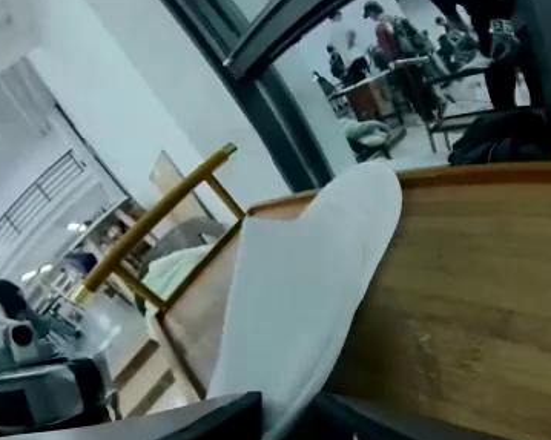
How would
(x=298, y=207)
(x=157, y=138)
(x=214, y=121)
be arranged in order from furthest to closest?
(x=157, y=138), (x=214, y=121), (x=298, y=207)

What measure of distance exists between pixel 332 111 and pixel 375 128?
0.394 metres

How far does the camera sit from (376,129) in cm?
139.3

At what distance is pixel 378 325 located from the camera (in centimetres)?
12.5

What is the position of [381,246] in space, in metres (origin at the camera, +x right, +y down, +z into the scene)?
(0.080, 0.017, 0.167)

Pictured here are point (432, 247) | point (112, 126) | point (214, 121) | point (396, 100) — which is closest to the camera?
point (432, 247)

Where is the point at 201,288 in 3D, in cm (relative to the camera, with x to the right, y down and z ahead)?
(-11.5, 10.3, 33.7)

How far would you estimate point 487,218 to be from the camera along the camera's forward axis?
141 millimetres

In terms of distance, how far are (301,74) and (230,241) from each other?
3.211ft

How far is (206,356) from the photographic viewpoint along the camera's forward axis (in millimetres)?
201

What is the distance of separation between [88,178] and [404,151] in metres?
6.492

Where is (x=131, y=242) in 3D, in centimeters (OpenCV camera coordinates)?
(-23.0, 2.7, 33.9)

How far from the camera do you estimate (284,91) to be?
3.227ft

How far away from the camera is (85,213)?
485.8 centimetres

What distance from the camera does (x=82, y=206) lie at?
4.840 meters

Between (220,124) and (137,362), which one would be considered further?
(137,362)

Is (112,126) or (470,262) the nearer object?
(470,262)

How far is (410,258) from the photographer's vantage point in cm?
15.5

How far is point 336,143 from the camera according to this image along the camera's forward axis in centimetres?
117.9

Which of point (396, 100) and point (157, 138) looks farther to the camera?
point (396, 100)

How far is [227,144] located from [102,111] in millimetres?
1386

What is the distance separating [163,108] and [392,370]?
0.920 metres

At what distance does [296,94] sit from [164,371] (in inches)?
64.33
